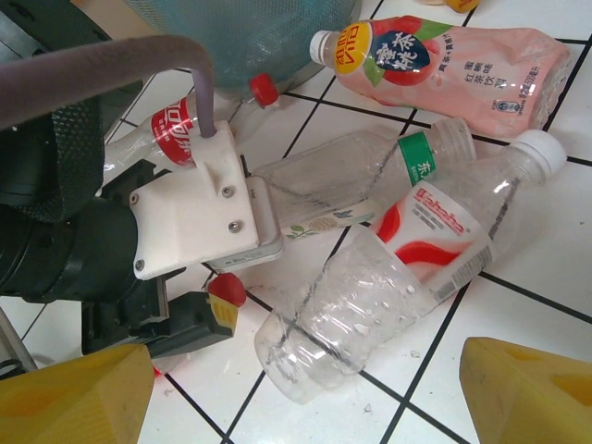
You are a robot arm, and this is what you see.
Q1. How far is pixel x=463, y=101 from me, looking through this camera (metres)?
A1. Its depth is about 0.251m.

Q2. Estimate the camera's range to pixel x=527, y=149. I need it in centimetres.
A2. It's roughly 22.6cm from the lens.

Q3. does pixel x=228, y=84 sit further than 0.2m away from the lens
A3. Yep.

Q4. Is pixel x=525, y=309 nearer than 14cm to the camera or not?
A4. Nope.

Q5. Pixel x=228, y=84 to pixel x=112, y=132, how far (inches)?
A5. Close to 9.4in.

